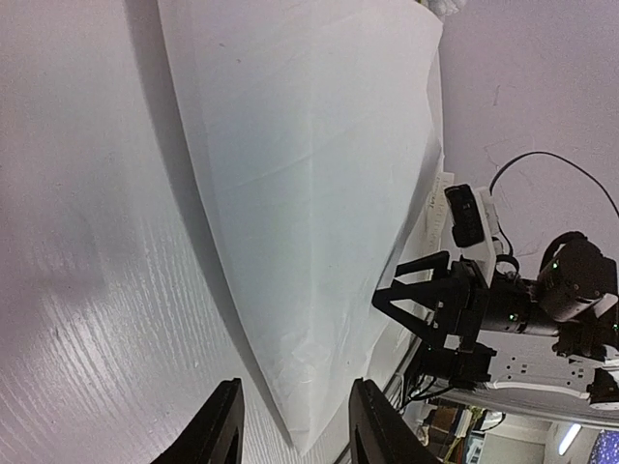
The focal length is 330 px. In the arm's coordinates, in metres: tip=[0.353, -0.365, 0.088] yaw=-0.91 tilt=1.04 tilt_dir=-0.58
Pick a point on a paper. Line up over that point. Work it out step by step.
Paper: at (302, 96)
Going straight down, the gripper lands at: (156, 326)
Error right in the picture ~ 0.105 m
Error up in the picture ~ 0.116 m
Picture right, in the arm's axes = (cos(yaw), sin(yaw)) = (cos(-0.91), sin(-0.91)) = (0.614, -0.790)
Picture up, in the arm's axes = (-sin(yaw), cos(yaw)) = (0.790, 0.614)
Move = error right * picture right + error up * picture up = 0.105 * (0.614, -0.790) + 0.116 * (0.790, 0.614) = (0.156, -0.012) m
Target = tip + move = (0.353, -0.365) + (0.156, -0.012) = (0.509, -0.377) m
Length of the move = sqrt(0.156**2 + (-0.012)**2) = 0.156 m
Lined up before the move (within 0.02 m)? 0.156 >= 0.02, so no
